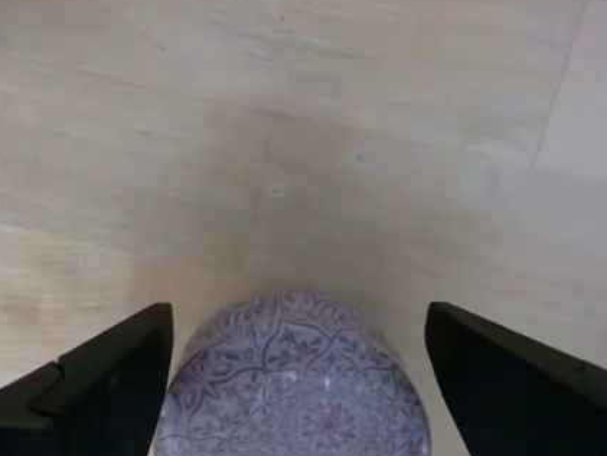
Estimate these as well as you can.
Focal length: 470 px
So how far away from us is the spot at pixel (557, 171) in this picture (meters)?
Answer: 0.144
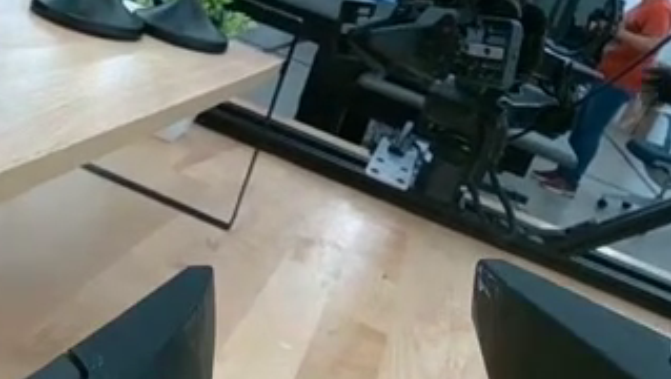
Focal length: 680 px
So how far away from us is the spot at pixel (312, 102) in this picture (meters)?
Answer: 1.177
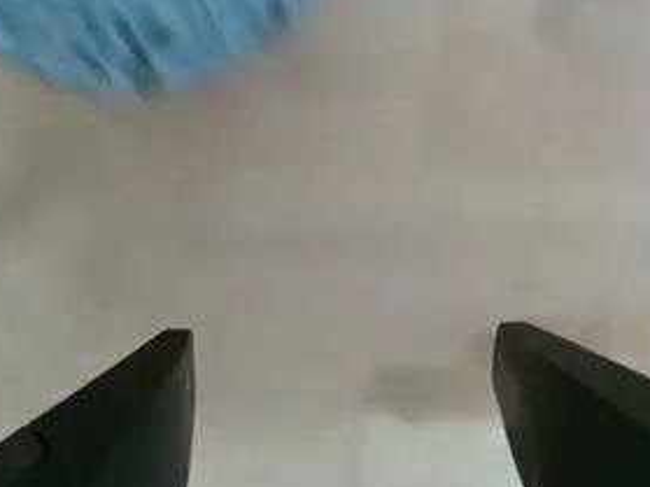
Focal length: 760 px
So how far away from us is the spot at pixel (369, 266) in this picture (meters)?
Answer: 0.155
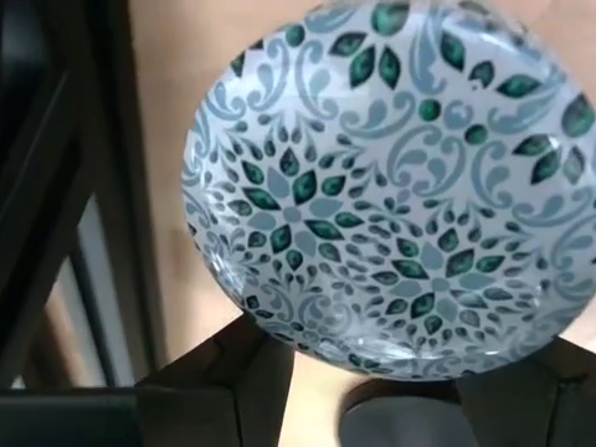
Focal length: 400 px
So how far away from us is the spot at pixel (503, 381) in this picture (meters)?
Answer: 0.070
